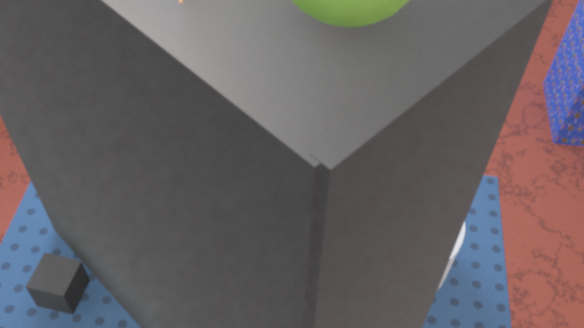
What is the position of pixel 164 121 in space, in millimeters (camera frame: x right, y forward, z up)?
(-74, 379, 25)

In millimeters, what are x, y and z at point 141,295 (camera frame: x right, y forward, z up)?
(-168, 729, -147)

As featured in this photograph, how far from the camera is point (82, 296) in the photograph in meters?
0.885

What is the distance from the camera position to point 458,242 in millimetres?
864

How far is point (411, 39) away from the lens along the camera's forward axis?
0.332 m

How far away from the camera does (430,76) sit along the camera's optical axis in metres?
0.314

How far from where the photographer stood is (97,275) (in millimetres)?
884

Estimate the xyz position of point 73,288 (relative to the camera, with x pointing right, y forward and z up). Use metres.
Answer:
(-0.287, 0.854, -0.164)

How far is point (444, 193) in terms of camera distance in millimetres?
436

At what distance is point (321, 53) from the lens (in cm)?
32.4

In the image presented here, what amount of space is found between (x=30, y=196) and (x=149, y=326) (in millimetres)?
329

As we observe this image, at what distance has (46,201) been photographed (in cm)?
85.7

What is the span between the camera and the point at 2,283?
89.7 cm
